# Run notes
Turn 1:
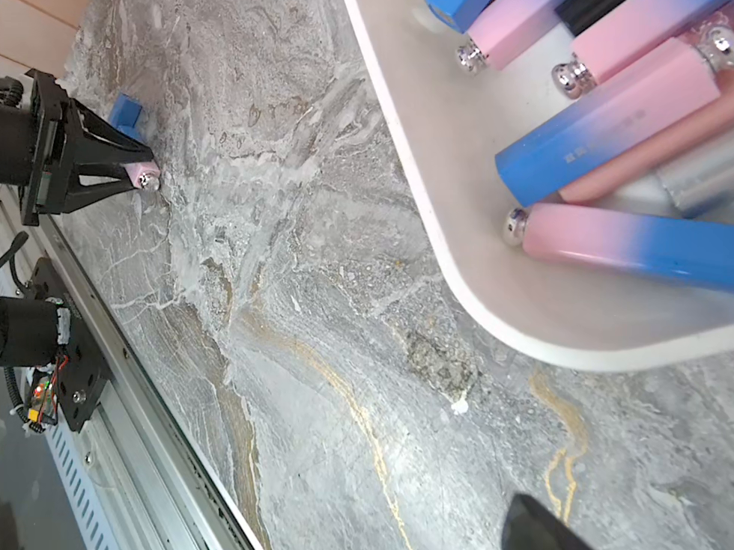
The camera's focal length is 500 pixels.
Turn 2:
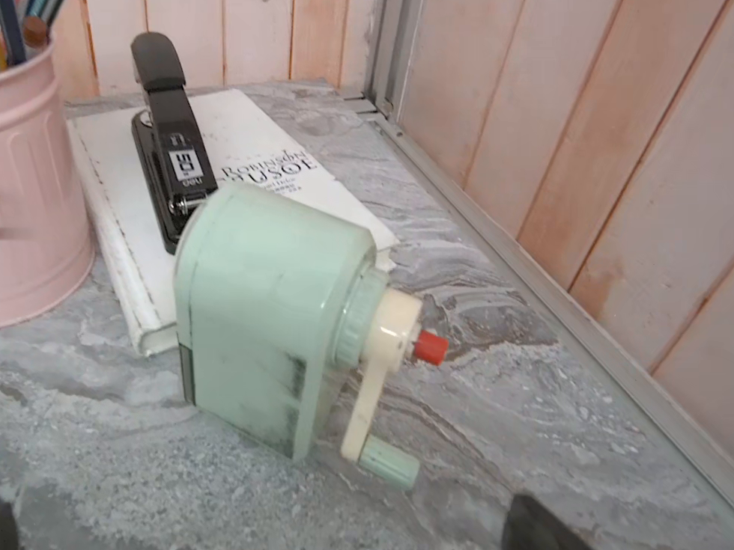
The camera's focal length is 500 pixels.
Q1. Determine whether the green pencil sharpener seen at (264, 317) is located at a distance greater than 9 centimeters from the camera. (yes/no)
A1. yes

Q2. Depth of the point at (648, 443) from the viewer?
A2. 24.8 centimeters

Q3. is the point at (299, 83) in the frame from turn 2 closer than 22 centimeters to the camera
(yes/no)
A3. no

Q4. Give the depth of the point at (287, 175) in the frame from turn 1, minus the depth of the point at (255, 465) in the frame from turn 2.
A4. 13.3 centimeters

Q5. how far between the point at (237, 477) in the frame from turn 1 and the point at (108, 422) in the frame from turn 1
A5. 16.4 centimeters

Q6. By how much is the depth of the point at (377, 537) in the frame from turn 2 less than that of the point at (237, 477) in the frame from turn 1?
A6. 13.4 centimeters

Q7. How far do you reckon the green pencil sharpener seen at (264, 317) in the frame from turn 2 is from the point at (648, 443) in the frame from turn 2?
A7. 18.0 centimeters

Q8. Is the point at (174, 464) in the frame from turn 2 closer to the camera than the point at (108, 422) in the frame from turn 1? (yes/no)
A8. yes

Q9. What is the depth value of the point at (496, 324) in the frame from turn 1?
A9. 18.3 centimeters

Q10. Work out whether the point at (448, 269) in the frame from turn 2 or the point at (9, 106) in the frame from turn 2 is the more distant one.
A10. the point at (448, 269) in the frame from turn 2

